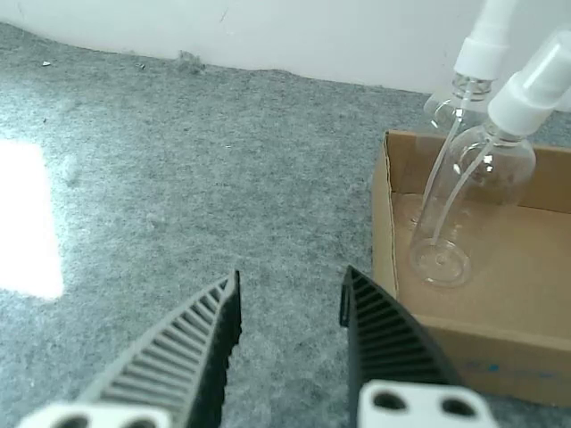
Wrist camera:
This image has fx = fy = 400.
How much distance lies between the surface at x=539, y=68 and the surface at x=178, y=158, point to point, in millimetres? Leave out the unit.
259
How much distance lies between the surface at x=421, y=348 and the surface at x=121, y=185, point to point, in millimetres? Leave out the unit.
274
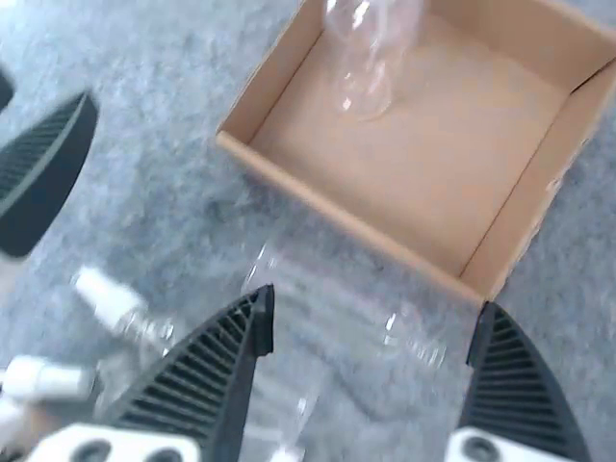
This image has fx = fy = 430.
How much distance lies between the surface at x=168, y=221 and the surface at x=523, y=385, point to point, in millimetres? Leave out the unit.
225
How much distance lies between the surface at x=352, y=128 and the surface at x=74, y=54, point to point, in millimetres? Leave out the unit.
193
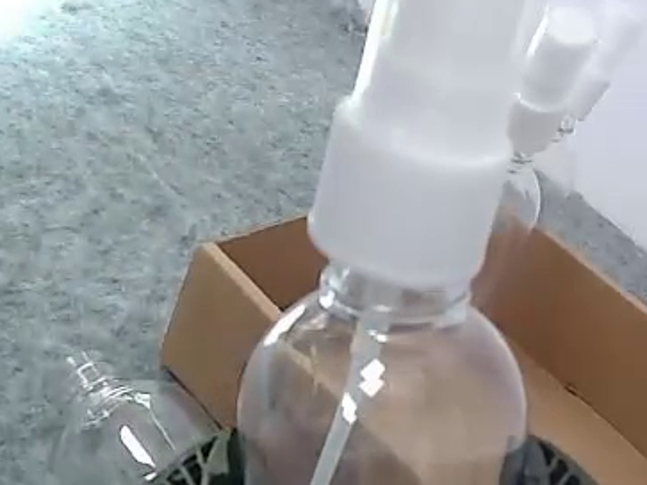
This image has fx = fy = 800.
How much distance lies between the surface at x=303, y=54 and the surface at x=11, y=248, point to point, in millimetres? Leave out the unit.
272
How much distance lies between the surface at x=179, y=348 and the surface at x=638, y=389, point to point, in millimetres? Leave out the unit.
186
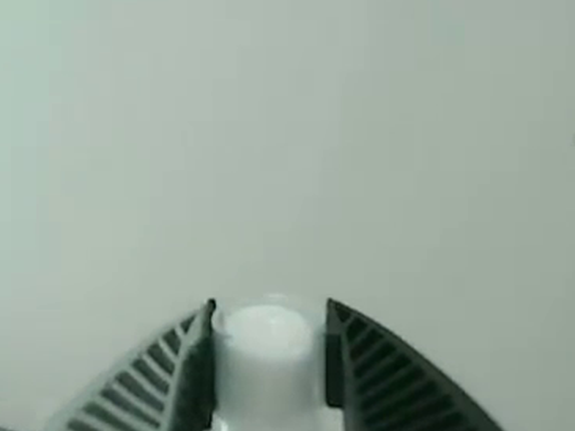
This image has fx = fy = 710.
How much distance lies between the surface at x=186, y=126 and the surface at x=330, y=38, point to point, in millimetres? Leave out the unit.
123
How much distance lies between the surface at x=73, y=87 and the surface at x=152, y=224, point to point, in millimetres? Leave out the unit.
114
